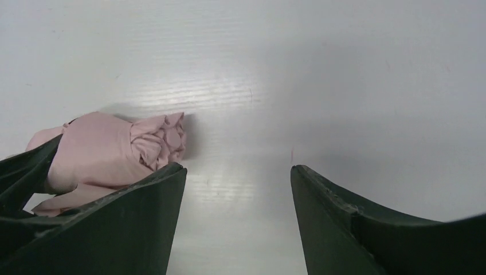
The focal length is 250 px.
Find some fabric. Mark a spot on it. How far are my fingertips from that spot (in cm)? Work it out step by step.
Where the fingertips would meet: pixel (236, 166), depth ≈ 14.9 cm
Fabric: pixel (113, 150), depth ≈ 20.1 cm
Forward = object depth - fingertip depth = 20.1 - 14.9 = 5.2 cm
Right of the fingertips ≈ -10.1 cm
Down from the fingertips ≈ -0.7 cm
Straight-line distance = √(forward² + right² + down²) = √(5.2² + (-10.1)² + (-0.7)²) = 11.4 cm
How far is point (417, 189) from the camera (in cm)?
24.7
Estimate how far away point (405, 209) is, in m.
0.249
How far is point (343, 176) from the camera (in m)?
0.254
